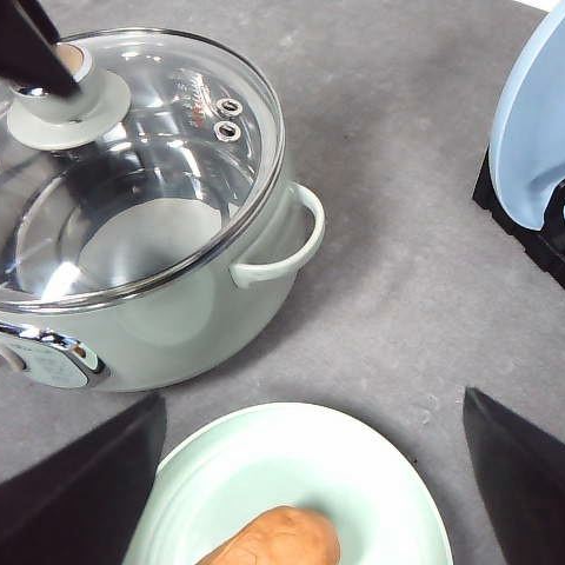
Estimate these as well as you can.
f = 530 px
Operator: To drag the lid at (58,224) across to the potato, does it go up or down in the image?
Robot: down
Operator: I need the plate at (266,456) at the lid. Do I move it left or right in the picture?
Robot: left
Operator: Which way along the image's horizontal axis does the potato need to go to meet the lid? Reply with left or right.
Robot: left
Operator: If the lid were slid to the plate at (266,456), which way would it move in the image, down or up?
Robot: down
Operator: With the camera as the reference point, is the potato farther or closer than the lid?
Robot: closer
